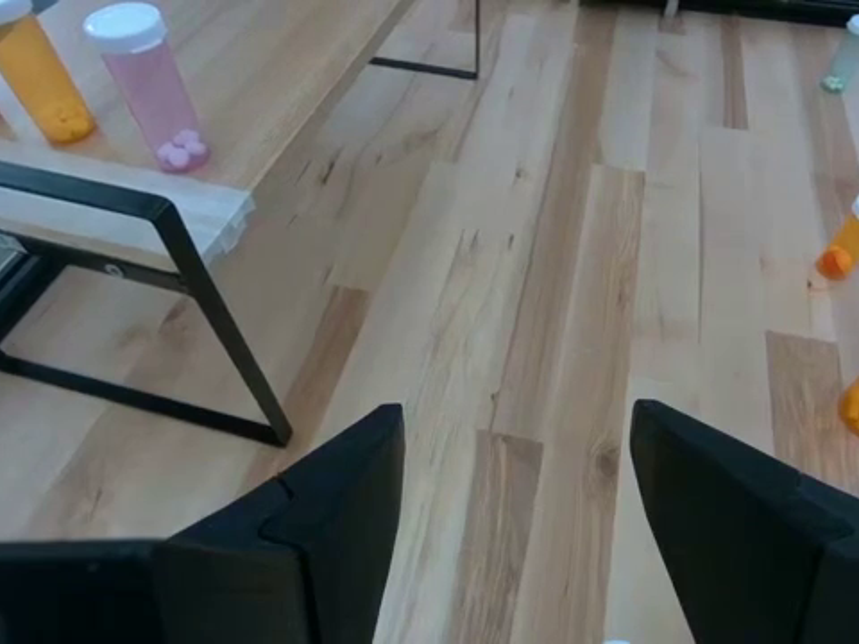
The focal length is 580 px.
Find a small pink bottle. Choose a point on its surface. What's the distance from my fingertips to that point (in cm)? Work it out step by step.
Where the fingertips would meet: at (517, 429), depth ≈ 11.0 cm
Small pink bottle: at (126, 27), depth ≈ 20.7 cm
Forward = object depth - fingertip depth = 20.7 - 11.0 = 9.7 cm
Right of the fingertips ≈ -13.2 cm
Down from the fingertips ≈ -12.7 cm
Total distance = sqrt(forward^2 + right^2 + down^2) = sqrt(9.7^2 + (-13.2)^2 + (-12.7)^2) = 20.7 cm
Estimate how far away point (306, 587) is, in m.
0.060
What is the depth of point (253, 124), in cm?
27.4
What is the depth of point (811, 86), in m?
0.564
